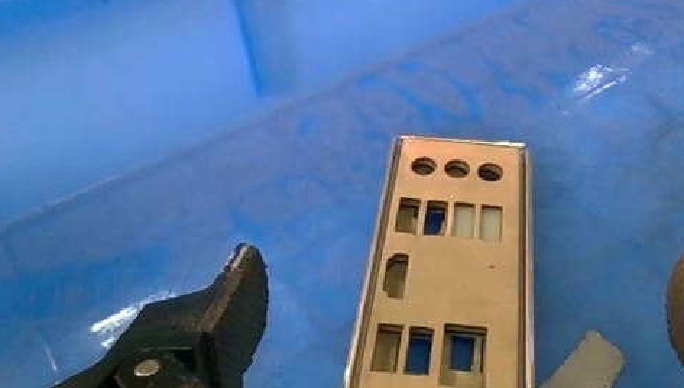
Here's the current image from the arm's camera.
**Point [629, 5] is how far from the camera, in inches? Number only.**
11.2

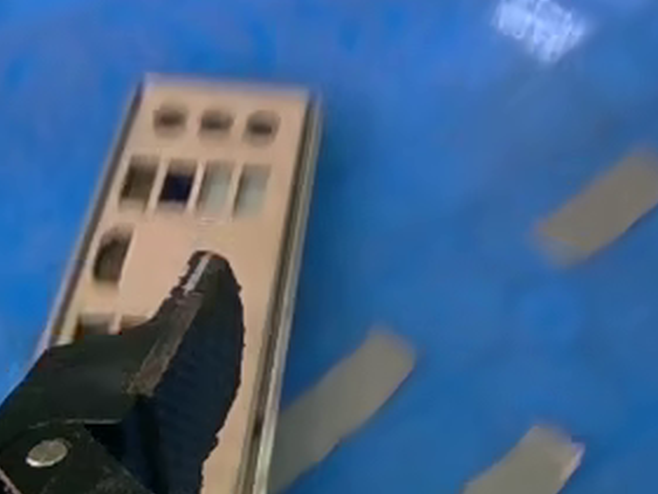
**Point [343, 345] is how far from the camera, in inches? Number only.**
9.0

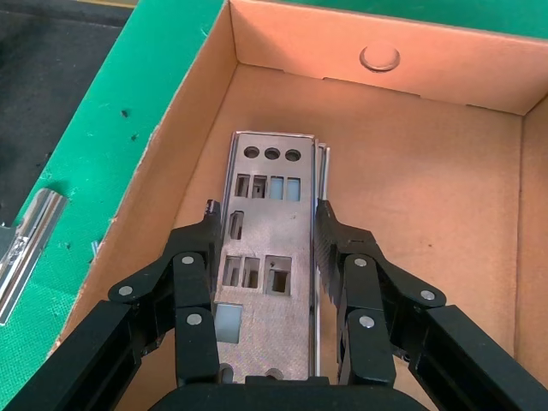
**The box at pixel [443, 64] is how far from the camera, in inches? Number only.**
8.2

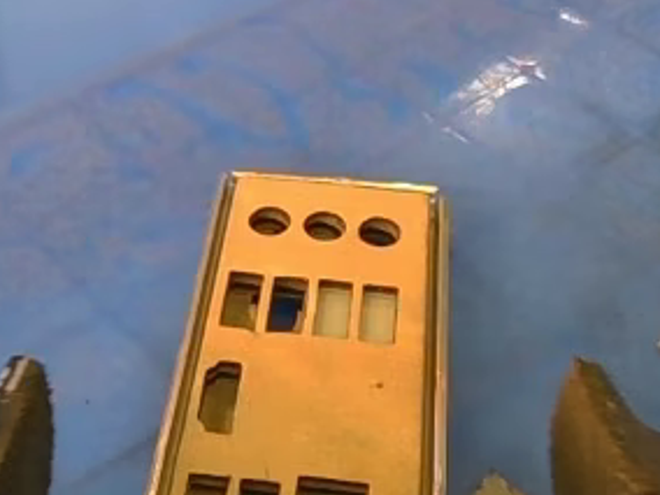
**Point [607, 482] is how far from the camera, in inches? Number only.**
5.5

